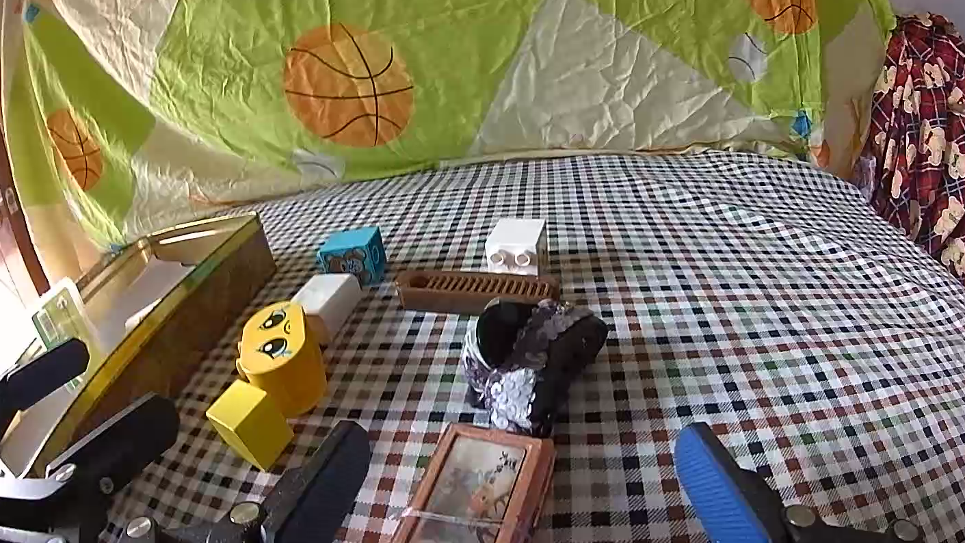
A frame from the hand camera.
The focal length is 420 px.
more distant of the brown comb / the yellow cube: the brown comb
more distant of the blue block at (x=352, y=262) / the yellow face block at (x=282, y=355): the blue block
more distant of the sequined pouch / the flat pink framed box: the sequined pouch
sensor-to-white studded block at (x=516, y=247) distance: 24.6cm
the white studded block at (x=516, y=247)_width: 3.7cm
